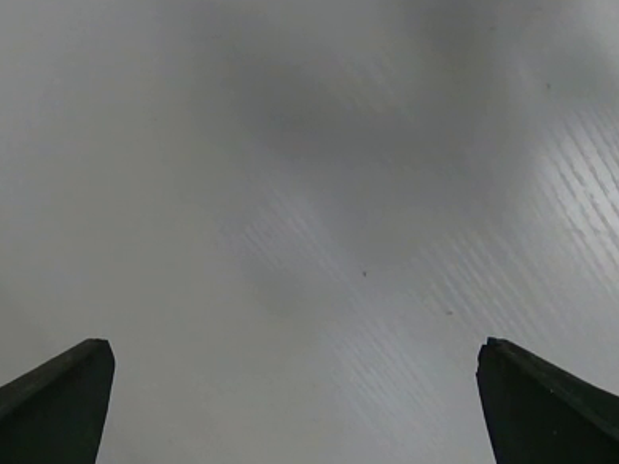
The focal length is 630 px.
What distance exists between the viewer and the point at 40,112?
299mm

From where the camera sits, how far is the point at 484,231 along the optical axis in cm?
26.1

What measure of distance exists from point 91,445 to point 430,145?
0.177m

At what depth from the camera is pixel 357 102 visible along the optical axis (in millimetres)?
259

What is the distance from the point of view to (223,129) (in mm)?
278

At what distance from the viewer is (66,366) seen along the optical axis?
122 millimetres

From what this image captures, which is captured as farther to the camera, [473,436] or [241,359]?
[241,359]

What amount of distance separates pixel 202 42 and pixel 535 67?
0.135m

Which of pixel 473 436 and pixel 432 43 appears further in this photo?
pixel 473 436

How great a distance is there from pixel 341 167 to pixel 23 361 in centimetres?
21.9

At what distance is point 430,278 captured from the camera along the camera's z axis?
0.273 meters

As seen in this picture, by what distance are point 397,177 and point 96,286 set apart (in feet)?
0.542

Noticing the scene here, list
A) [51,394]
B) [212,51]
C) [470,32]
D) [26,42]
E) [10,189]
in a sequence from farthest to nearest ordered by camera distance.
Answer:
[10,189] → [26,42] → [212,51] → [470,32] → [51,394]

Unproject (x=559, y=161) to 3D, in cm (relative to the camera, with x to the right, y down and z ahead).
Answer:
(9.7, -2.8, 24.6)

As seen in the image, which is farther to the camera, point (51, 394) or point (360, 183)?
point (360, 183)

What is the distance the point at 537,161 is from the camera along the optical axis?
0.248 metres

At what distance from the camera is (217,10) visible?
0.863 feet

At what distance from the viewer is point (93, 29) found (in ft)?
0.918

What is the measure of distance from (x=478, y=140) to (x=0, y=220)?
0.790 feet

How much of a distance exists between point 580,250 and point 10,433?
22.4cm

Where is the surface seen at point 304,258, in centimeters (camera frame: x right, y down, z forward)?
(-0.2, 1.2, 28.6)

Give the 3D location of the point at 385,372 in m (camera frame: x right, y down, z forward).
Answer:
(0.036, 0.066, 0.292)

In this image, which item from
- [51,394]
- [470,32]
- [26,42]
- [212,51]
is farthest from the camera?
[26,42]
